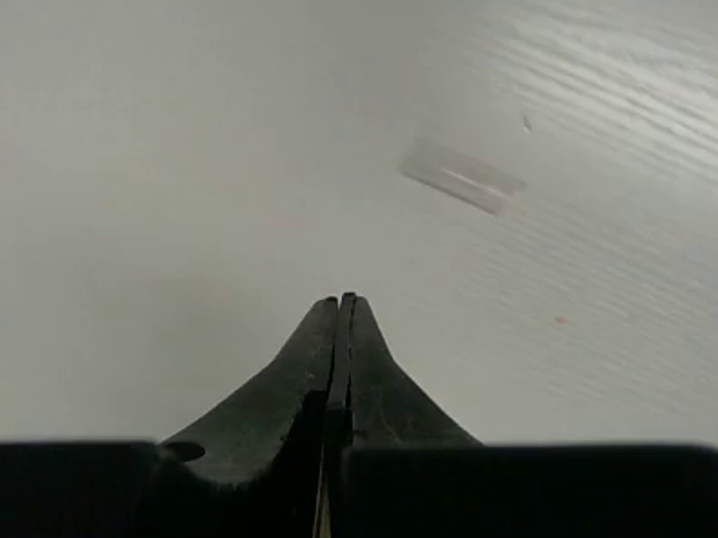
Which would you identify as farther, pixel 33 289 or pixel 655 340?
pixel 33 289

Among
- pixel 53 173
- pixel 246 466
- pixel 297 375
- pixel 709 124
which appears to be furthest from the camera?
pixel 53 173

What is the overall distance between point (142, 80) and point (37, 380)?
5.19 inches

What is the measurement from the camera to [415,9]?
26.7 cm

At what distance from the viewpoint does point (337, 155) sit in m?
0.28

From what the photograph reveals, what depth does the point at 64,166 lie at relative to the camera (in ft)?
0.95

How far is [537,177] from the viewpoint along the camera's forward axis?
0.27 meters

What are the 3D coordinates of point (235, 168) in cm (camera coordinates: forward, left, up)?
(28.2, 4.9, 4.0)

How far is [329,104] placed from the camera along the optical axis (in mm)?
275

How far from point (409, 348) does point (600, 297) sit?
0.245 ft

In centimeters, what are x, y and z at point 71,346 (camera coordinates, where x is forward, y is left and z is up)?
(29.9, 11.8, -3.2)

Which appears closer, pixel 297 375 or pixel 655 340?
pixel 297 375

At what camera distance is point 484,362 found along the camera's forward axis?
27.8 centimetres

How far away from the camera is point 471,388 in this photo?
28.0 centimetres

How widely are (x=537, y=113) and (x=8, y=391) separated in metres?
0.24

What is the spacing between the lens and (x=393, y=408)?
0.09 meters

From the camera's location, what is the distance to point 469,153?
27.0 cm

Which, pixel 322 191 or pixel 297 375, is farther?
pixel 322 191

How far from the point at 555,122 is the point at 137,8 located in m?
0.17

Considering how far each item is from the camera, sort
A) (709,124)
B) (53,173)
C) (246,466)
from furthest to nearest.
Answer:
1. (53,173)
2. (709,124)
3. (246,466)

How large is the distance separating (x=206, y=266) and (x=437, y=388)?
103 mm

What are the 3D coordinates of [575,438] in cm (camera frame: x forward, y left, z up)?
(27.7, -8.2, -6.5)
